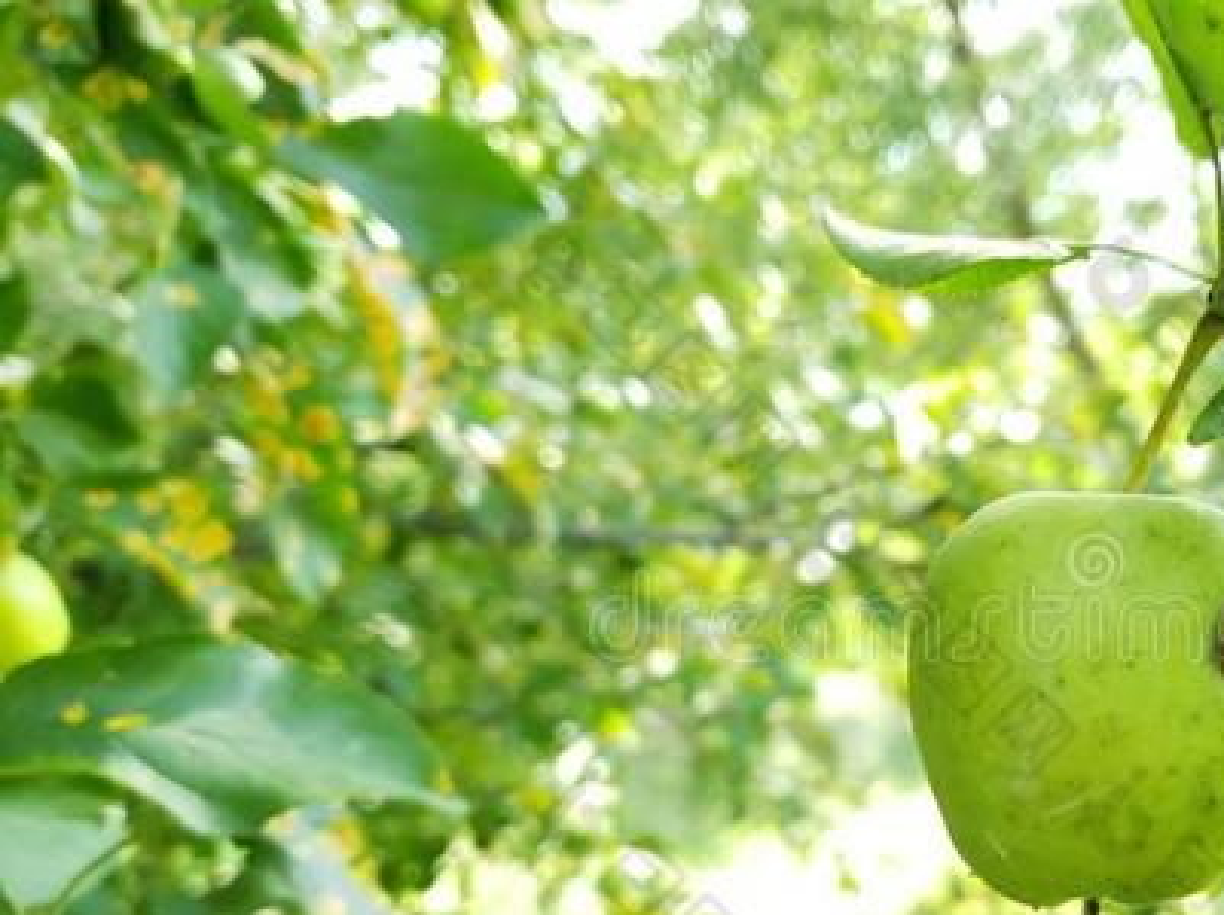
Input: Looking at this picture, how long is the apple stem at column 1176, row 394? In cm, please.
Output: close to 2.9 cm
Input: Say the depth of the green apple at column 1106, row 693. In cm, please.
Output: Depth: 43.3 cm.
